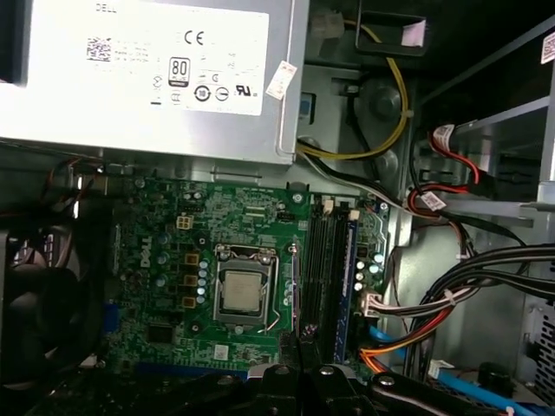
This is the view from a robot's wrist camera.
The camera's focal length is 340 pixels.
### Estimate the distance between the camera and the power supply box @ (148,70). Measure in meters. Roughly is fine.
0.14 m.

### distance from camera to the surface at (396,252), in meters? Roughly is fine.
0.31 m.

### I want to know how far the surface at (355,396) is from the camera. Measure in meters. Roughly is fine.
0.09 m.

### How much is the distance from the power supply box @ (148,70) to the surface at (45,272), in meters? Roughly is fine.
0.12 m.

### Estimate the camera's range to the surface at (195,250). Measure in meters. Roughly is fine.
0.29 m.

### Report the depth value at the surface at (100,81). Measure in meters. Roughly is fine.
0.14 m.

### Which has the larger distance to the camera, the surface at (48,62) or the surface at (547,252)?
The surface at (547,252).

